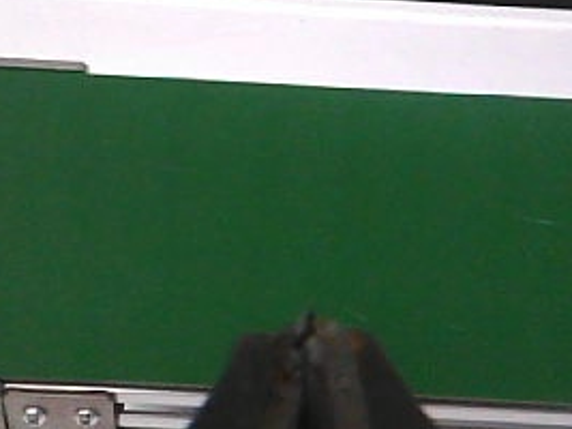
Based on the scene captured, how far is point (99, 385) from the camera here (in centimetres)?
32.2

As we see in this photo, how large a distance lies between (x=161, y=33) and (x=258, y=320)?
25.8 centimetres

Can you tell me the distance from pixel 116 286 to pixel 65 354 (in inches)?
1.21

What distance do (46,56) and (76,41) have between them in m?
0.019

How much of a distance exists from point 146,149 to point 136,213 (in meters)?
0.033

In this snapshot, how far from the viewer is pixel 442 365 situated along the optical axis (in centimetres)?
33.3

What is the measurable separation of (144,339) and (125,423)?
0.085ft

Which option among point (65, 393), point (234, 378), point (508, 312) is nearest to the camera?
point (234, 378)

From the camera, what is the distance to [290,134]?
40.5 centimetres

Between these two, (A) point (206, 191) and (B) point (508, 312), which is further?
(A) point (206, 191)

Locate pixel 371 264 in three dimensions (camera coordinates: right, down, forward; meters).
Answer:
(0.029, 0.017, 0.361)

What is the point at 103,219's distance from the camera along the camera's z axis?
37.0 cm

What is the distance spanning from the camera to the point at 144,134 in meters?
0.401

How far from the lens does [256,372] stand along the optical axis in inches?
4.09

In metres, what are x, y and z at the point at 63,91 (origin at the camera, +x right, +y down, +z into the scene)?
(-0.088, -0.049, 0.416)

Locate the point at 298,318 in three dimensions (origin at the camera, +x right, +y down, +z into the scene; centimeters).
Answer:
(0.4, 3.4, 34.3)

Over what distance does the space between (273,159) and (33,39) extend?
8.30 inches

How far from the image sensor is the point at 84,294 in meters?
0.346

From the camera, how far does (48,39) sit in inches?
21.58

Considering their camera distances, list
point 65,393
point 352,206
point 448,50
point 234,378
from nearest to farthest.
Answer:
point 234,378 < point 65,393 < point 352,206 < point 448,50

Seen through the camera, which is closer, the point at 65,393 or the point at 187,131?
the point at 65,393

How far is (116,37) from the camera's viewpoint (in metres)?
0.553

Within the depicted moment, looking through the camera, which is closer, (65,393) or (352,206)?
(65,393)
